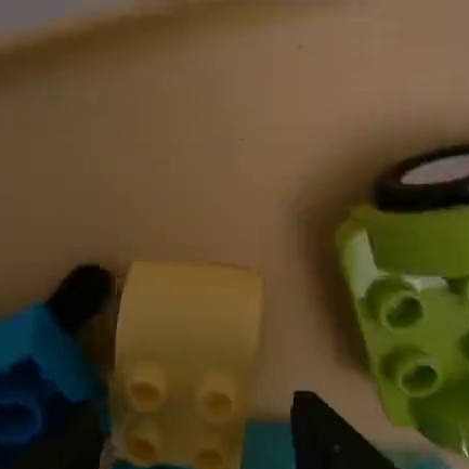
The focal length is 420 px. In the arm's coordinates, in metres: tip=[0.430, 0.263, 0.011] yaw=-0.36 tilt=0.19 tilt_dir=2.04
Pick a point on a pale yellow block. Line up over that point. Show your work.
Pale yellow block: at (186, 326)
Going straight down, the gripper lands at: (197, 417)
Gap right in the image: about -0.003 m
Gap up in the image: about 0.021 m
Image right, in the arm's axes = (cos(yaw), sin(yaw)) = (cos(-0.36), sin(-0.36)) = (0.936, -0.352)
Image up, in the arm's axes = (-sin(yaw), cos(yaw)) = (0.352, 0.936)
Move = gap right * image right + gap up * image up = -0.003 * (0.936, -0.352) + 0.021 * (0.352, 0.936) = (0.005, 0.021) m
New position = tip + move = (0.430, 0.263) + (0.005, 0.021) = (0.435, 0.284) m
Length of the move = sqrt(0.005^2 + 0.021^2) = 0.022 m
Lined up before moving (within 0.02 m)? 0.022 >= 0.02, so no
